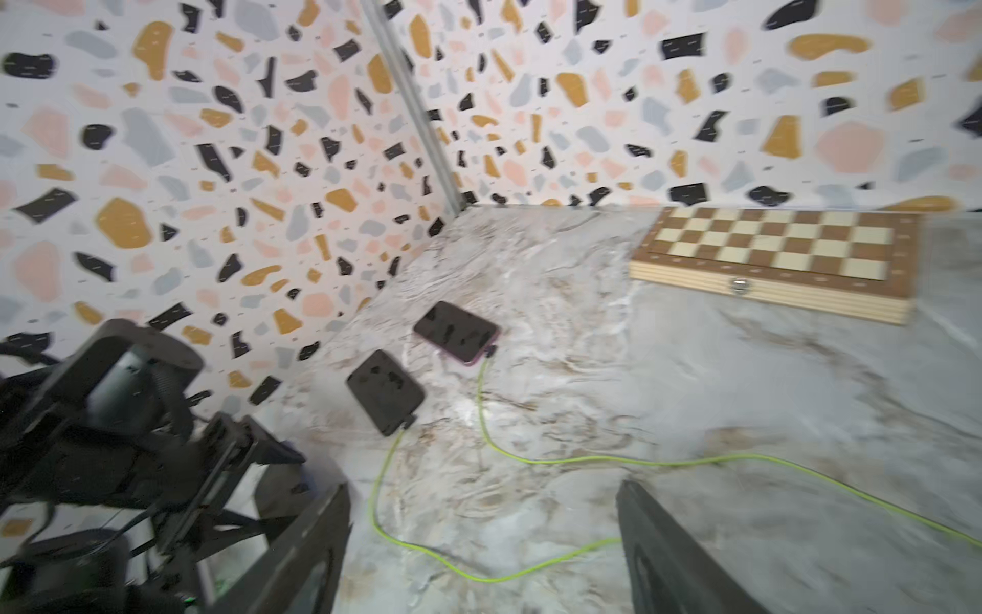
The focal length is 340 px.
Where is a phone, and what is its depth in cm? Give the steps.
Position in the image: (462, 333)
Edges: (444, 350), (468, 312)
Size in the image = sqrt((468 - 444)^2 + (350 - 312)^2) = 45 px
Actual size: about 6.6 cm
Distance from the camera = focal length * actual size / size in the image = 340 * 6.6 / 45 = 49.9 cm
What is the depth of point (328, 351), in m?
0.62
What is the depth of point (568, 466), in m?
0.32
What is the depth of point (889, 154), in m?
0.39
